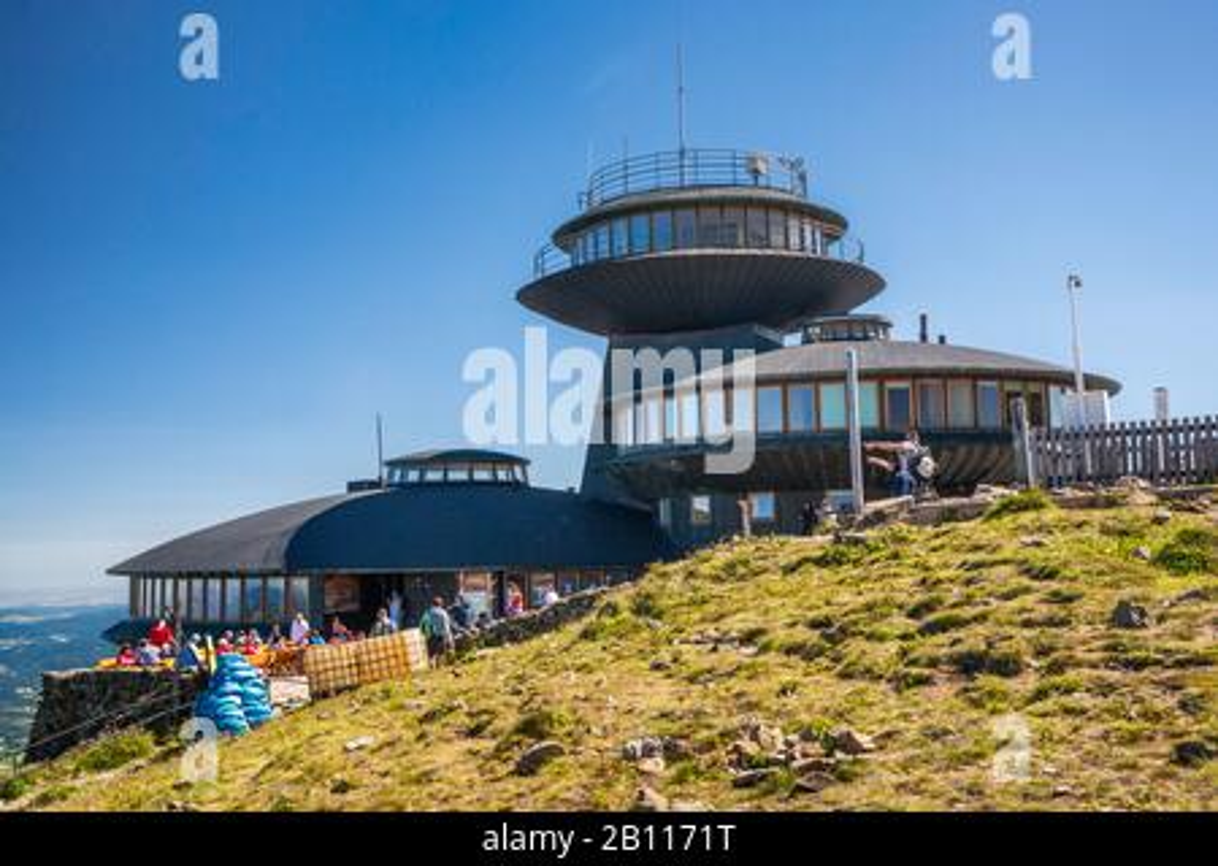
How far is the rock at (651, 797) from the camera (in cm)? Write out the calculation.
Endpoints: (633, 801), (669, 801)
True size ≈ 33.0 cm
Size in pixels = 669 - 633 = 36 px
Focal length ≈ 1220 px
Depth = focal length * true size / size in pixels = 1220 * 33.0 / 36 = 1118.3 cm
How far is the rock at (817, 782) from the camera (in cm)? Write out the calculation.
Endpoints: (797, 791), (829, 775)
True size ≈ 34.1 cm
Size in pixels = sqrt((829 - 797)^2 + (791 - 775)^2) = 36 px
Depth = focal length * true size / size in pixels = 1220 * 34.1 / 36 = 1155.6 cm
